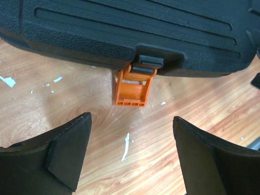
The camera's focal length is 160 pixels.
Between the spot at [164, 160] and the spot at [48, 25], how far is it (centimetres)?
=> Just about 19.3 cm.
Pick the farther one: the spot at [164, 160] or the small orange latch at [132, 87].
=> The spot at [164, 160].
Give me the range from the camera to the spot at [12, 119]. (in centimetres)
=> Its depth is about 14.7 cm.
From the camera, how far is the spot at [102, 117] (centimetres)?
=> Close to 17.7 cm.
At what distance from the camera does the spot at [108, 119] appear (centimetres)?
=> I'd estimate 18.0 cm.
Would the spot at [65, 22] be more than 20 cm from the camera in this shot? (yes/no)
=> no
